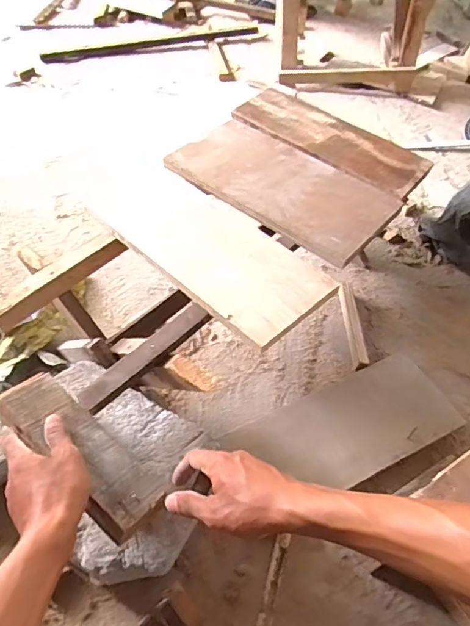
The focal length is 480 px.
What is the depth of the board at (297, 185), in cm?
75.2
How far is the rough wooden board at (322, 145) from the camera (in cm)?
83.9
